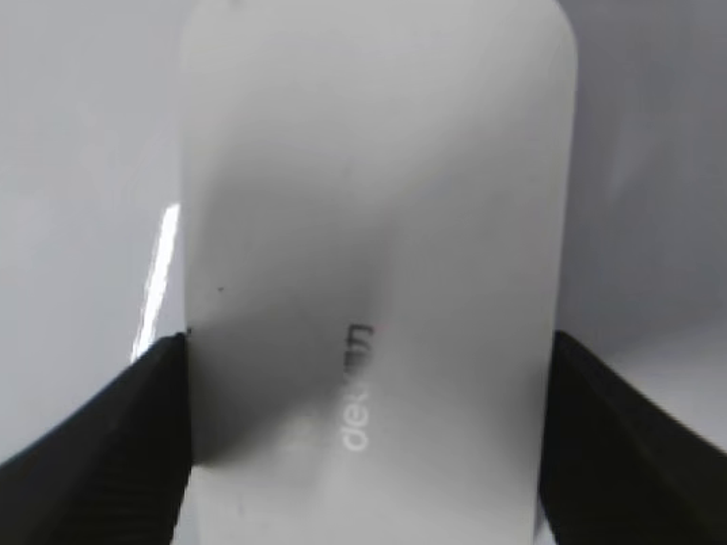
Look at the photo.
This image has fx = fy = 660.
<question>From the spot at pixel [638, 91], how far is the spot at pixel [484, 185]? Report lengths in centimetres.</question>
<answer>3.8</answer>
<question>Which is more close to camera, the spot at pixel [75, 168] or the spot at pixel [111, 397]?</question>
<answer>spot at pixel [111, 397]</answer>
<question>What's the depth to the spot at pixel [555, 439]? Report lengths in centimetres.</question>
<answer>10.7</answer>
